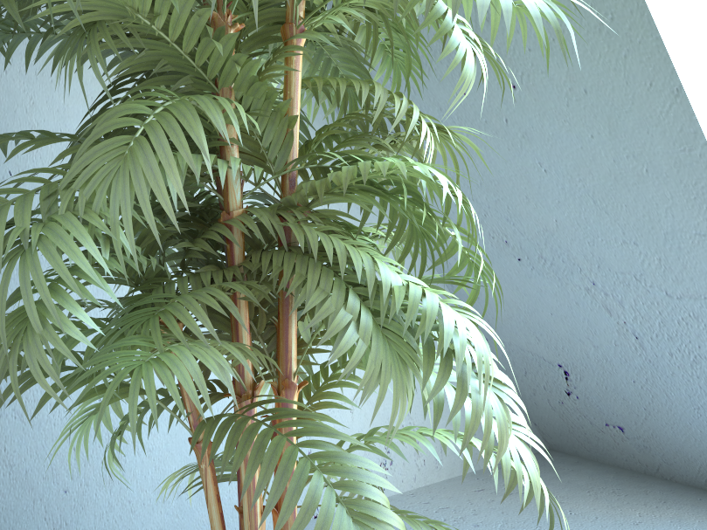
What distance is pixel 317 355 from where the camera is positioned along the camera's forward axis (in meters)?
2.44

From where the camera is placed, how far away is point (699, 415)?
2.33 metres

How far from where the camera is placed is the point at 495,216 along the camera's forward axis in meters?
2.31

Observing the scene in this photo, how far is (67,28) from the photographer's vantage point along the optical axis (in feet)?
2.78

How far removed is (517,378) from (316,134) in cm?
191

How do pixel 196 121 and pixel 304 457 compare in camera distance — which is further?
pixel 304 457

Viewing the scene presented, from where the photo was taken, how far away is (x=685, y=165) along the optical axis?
175cm

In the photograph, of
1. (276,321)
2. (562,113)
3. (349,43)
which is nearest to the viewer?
(276,321)

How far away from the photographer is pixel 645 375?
7.78ft

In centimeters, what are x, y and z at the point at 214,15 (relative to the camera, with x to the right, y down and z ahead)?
(-18, -32, 97)

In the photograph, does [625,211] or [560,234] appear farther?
[560,234]

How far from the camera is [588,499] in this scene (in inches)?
99.9

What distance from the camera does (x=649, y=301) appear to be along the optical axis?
2134 millimetres

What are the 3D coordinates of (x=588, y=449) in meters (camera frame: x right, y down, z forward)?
(0.86, 0.67, 2.89)

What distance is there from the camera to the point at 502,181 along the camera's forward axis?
7.15ft

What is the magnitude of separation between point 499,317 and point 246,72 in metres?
1.86

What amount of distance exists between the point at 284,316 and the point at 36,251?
0.42 m

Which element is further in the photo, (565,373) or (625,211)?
(565,373)

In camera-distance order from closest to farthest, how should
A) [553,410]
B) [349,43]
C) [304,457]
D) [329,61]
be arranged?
[304,457] < [349,43] < [329,61] < [553,410]

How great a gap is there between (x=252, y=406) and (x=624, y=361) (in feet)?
5.51

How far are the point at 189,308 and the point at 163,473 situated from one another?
4.66 ft

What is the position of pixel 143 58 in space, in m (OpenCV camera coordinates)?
(-0.26, -0.26, 0.94)

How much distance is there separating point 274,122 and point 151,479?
1407 mm
